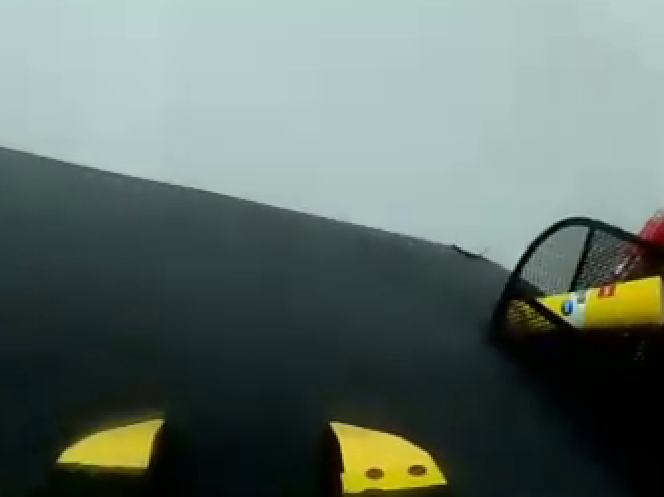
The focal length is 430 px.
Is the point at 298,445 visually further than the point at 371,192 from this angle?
No

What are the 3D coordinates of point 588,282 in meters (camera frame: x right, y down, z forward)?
(0.197, 0.027, 0.279)

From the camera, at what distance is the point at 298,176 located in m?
0.533

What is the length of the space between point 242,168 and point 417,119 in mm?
234

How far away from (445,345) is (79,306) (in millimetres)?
194

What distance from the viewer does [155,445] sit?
3.61 inches

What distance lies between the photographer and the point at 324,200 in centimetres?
54.2

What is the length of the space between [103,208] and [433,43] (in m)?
0.439

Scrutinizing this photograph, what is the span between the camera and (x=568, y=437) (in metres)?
0.167

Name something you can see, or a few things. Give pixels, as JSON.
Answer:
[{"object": "black mesh pen holder", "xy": [574, 288]}]

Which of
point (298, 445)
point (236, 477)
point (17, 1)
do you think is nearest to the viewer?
point (236, 477)

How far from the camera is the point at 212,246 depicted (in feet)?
0.987

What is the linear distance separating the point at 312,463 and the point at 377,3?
0.526 meters

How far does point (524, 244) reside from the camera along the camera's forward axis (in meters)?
0.571

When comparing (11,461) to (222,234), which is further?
(222,234)

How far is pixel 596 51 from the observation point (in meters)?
0.499

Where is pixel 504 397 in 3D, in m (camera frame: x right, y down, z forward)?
(0.089, 0.074, 0.193)

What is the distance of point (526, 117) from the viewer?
1.719 ft
